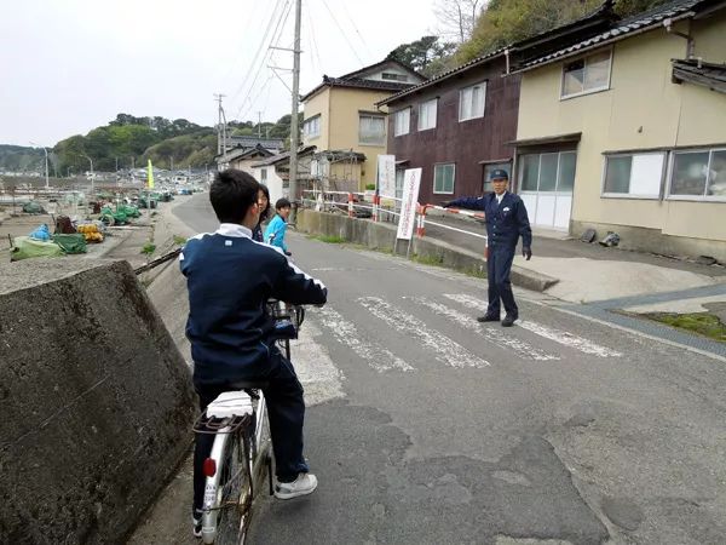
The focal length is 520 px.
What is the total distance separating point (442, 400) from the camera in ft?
14.8

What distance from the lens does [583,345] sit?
20.0 feet

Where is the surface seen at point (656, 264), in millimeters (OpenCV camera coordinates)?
(6117, -164, 10859)

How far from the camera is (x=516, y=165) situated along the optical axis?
17.7 m

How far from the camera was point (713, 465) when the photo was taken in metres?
3.48

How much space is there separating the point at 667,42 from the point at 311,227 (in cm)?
1533

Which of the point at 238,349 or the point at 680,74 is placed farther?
the point at 680,74

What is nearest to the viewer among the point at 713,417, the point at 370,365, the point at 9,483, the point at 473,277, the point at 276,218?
the point at 9,483

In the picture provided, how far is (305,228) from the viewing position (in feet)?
81.0

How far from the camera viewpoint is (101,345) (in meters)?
2.85

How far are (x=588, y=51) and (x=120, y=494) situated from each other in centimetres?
1566

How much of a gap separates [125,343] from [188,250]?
947mm

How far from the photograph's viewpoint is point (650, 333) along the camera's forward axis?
667 cm

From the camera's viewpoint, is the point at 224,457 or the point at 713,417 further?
the point at 713,417

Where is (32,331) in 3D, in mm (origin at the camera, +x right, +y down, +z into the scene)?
(-1520, 270, 2393)

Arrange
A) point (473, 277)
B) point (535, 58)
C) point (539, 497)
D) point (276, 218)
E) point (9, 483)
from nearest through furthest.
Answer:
point (9, 483)
point (539, 497)
point (276, 218)
point (473, 277)
point (535, 58)

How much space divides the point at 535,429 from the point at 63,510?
10.2 feet

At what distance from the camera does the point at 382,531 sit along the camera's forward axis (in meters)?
2.78

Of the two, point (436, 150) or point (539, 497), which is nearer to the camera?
point (539, 497)

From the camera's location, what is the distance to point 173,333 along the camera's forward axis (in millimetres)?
7348

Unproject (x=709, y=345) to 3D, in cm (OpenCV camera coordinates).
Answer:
(412, 87, 620)

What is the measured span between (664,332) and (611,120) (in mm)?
9009

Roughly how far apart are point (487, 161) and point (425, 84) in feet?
18.3
